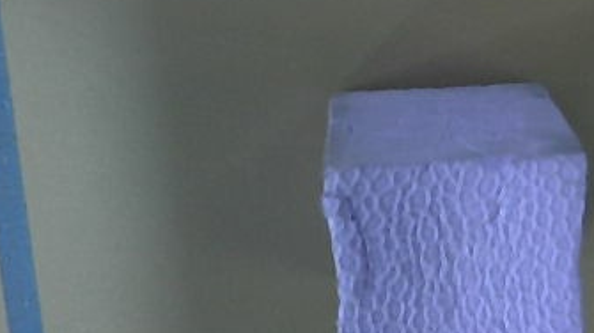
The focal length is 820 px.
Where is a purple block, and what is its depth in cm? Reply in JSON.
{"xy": [454, 186], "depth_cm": 17.1}
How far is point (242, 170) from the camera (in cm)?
23.3
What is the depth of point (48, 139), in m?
0.227
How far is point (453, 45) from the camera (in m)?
0.224
